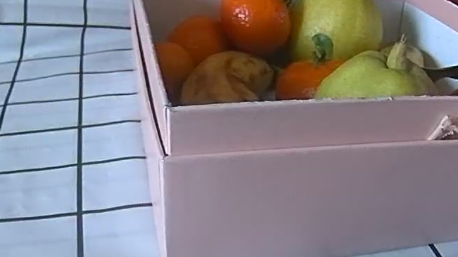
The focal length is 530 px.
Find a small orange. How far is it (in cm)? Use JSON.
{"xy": [255, 12], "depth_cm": 28.8}
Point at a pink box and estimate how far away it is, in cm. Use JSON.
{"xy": [271, 181], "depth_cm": 17.1}
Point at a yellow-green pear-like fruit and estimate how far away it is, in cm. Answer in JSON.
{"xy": [337, 10], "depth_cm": 28.8}
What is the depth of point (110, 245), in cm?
20.5
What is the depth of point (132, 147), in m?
0.265
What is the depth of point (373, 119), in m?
0.165
